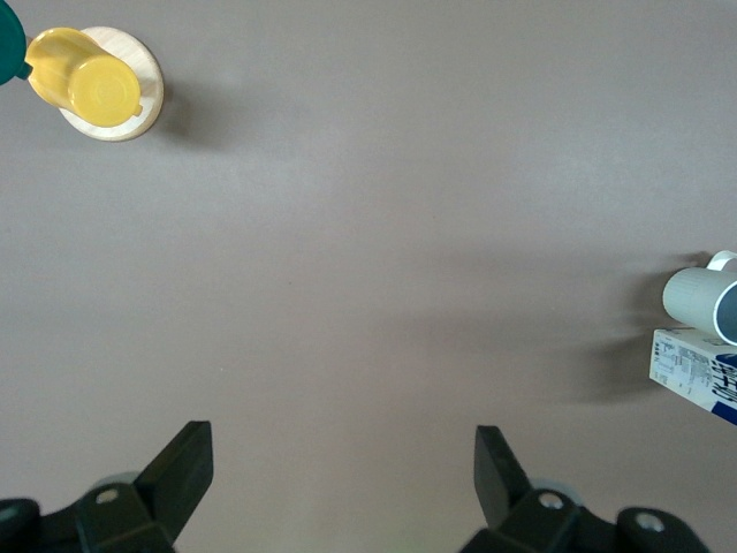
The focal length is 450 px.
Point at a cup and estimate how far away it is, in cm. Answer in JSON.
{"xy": [77, 77], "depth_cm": 40.1}
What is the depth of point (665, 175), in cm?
57.5
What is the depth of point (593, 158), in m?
0.570
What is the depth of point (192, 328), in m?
0.606
